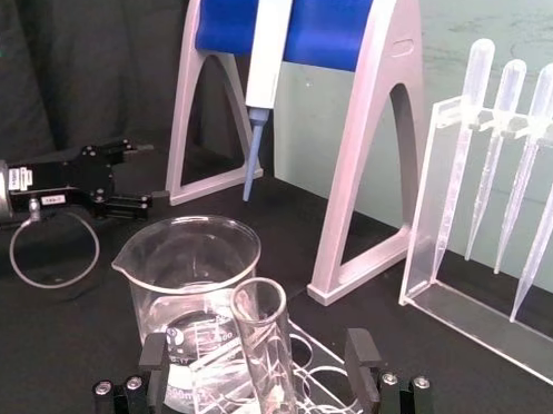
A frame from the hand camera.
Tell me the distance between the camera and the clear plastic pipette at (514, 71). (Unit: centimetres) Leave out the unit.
28.6
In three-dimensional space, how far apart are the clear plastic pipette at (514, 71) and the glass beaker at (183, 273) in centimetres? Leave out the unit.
27.2
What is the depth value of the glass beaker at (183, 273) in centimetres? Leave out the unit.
34.9
